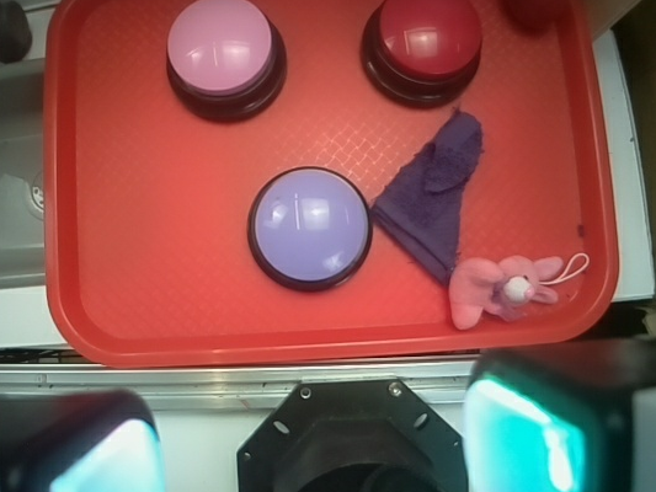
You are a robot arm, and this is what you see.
what is distance of pixel (276, 282) to the camera
In metres, please. Answer in a sentence.
Measured from the camera, pixel (276, 282) is 0.292 m away.

Quick check: how far is pixel (25, 385) from the purple rag at (432, 196) in metres? Answer in a sentence.
The direct distance between pixel (25, 385) and the purple rag at (432, 196) works out to 0.329 m.

If I'm looking through this camera, how far away is pixel (186, 442) in metres? Answer in a sentence.
The image puts pixel (186, 442) at a depth of 0.278 m.

pink button visible?
yes

